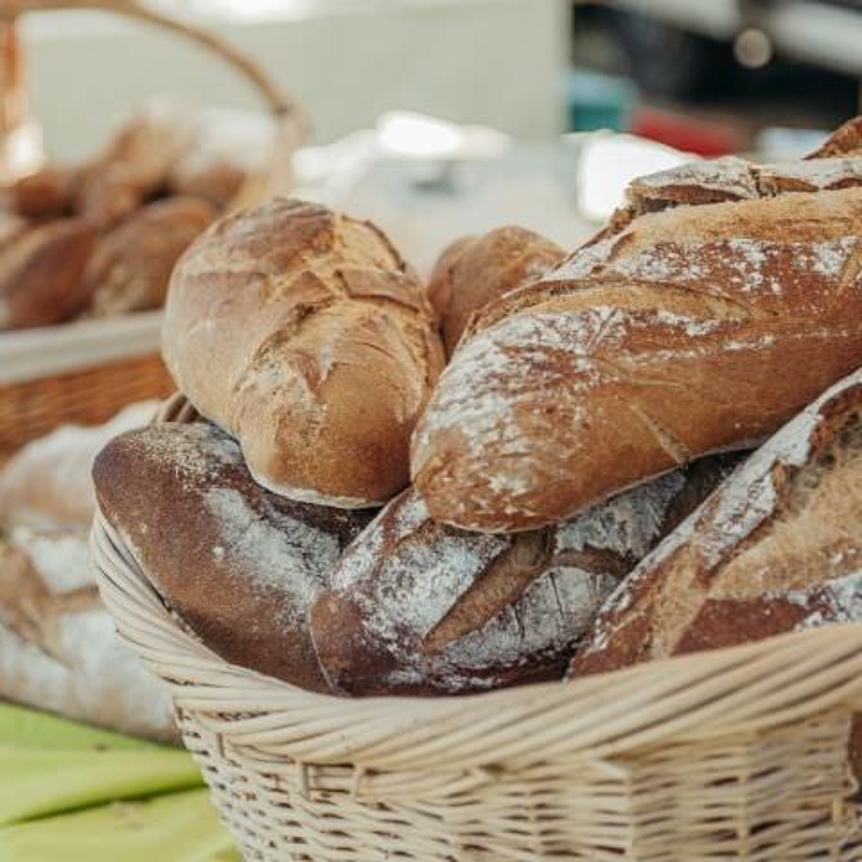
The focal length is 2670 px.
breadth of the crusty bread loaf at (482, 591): 0.1 metres.
